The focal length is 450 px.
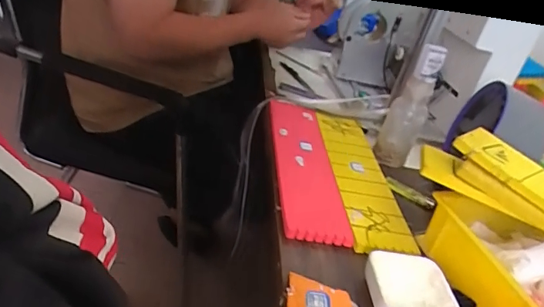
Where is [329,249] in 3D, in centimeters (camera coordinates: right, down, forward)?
(6.7, 11.1, 52.0)

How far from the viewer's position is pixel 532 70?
910mm

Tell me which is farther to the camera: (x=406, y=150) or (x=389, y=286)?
(x=406, y=150)

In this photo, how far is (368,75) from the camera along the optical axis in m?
1.01

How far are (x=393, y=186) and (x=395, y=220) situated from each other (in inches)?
4.08

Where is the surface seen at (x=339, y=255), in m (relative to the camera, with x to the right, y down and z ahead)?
(0.078, 0.118, 0.518)

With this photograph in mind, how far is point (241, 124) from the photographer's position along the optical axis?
87.1cm

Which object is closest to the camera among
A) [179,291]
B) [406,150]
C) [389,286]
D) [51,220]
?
[51,220]

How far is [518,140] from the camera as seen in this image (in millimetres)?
607

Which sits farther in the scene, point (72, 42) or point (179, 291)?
point (179, 291)

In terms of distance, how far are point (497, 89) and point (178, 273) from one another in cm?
91.5

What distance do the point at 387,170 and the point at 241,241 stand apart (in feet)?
1.66

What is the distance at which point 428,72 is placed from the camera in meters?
0.67

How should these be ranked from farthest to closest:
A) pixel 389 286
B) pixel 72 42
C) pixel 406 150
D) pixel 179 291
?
pixel 179 291
pixel 72 42
pixel 406 150
pixel 389 286

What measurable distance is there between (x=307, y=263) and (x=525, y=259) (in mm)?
224

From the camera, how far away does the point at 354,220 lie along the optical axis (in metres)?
0.56

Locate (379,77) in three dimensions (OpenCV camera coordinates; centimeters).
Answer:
(24.5, -17.3, 102.0)

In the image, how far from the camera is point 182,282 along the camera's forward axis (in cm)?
120.5

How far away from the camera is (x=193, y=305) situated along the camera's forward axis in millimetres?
1239

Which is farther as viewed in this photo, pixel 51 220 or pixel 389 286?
pixel 389 286

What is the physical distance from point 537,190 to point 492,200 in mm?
47

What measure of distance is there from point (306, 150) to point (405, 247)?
0.744 feet

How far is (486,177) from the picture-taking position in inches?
20.31
